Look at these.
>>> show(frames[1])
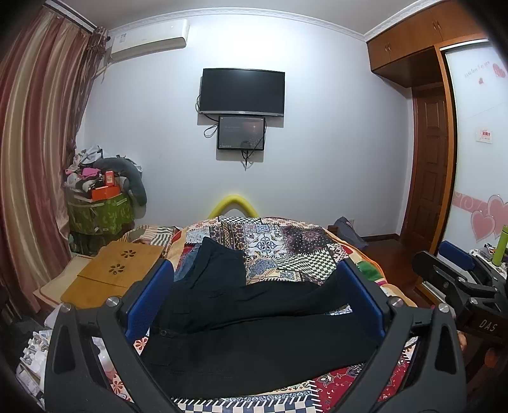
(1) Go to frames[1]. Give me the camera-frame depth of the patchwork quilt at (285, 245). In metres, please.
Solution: From where the picture was taken, the patchwork quilt at (285, 245) is about 0.93 metres away.
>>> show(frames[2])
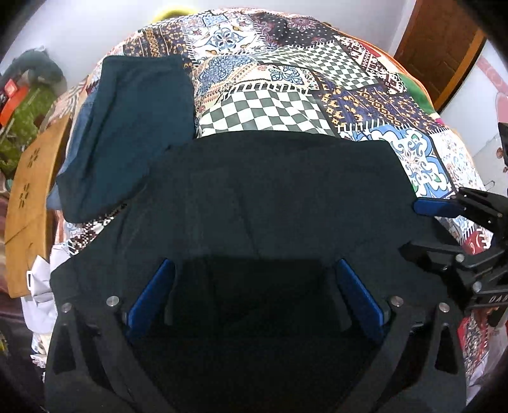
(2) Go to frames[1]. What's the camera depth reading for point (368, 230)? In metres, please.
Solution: The distance between the lens and point (368, 230) is 2.11 metres.
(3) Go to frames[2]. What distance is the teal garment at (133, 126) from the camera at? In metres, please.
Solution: The z-distance from the camera to the teal garment at (133, 126) is 0.24 metres.
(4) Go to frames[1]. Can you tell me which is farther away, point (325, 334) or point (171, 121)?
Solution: As for point (325, 334) and point (171, 121), the farther away is point (171, 121).
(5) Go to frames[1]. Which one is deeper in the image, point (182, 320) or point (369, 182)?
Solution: For point (369, 182) versus point (182, 320), the deeper object is point (369, 182).
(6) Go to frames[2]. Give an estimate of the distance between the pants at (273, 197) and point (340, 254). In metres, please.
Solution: In the real scene, the pants at (273, 197) and point (340, 254) are separated by 0.06 metres, point to point.
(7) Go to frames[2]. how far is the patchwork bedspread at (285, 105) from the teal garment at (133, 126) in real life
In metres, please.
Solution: Between the teal garment at (133, 126) and the patchwork bedspread at (285, 105), the distance is 0.23 metres.
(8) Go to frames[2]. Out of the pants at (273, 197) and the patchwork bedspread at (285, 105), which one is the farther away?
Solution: Given the pants at (273, 197) and the patchwork bedspread at (285, 105), the farther one from the lens is the patchwork bedspread.
